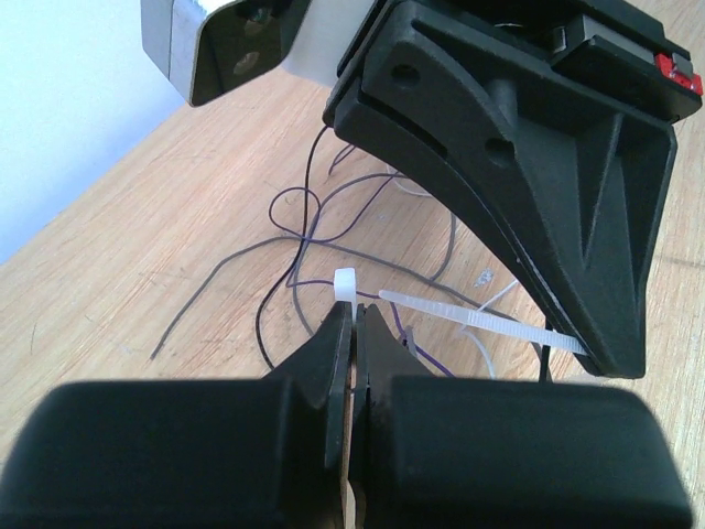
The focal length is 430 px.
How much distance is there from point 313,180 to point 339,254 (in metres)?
0.110

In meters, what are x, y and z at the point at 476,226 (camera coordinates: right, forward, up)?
(0.040, 0.140, 0.013)

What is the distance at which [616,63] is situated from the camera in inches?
4.58

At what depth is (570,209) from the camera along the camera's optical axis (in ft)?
0.424

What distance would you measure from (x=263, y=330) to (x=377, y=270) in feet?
0.318

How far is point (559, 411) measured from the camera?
0.032m

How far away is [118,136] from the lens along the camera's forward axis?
632mm

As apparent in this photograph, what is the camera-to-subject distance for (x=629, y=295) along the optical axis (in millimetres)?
131

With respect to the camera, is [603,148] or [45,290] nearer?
[603,148]

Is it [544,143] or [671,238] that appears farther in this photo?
[671,238]

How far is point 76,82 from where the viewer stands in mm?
571

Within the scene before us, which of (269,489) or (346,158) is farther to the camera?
(346,158)

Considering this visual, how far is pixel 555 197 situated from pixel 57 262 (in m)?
0.517

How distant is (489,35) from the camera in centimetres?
11.2

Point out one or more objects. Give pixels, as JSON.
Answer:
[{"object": "zip tie", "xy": [344, 282]}]

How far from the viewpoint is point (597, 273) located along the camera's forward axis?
5.03 inches

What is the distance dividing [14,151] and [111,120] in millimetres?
132

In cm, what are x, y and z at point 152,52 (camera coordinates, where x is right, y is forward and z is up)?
(-5.7, 12.1, 6.0)
